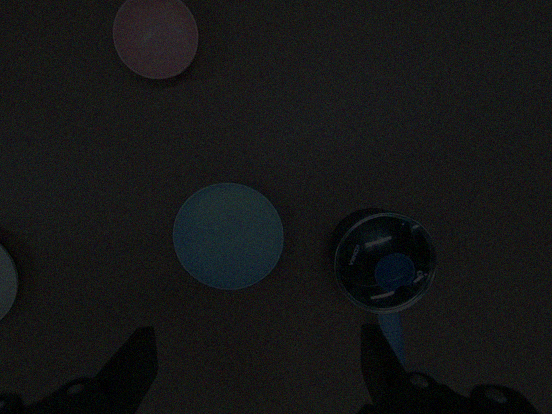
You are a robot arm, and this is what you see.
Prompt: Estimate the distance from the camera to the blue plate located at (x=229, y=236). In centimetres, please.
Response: 65.1 centimetres

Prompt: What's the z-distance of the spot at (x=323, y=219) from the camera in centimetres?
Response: 65.0 centimetres

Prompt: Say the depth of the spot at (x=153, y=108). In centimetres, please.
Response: 62.4 centimetres

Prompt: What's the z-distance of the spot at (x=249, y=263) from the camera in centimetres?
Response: 65.4 centimetres

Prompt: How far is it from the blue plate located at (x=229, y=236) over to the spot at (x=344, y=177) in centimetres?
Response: 23.9 centimetres

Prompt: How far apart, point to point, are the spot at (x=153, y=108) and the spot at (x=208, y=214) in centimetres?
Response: 21.4 centimetres

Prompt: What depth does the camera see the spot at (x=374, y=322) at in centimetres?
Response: 67.7 centimetres

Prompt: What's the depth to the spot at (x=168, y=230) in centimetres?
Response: 65.4 centimetres

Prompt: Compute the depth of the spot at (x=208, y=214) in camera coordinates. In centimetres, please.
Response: 64.4 centimetres

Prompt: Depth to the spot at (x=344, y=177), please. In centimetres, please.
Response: 63.9 centimetres

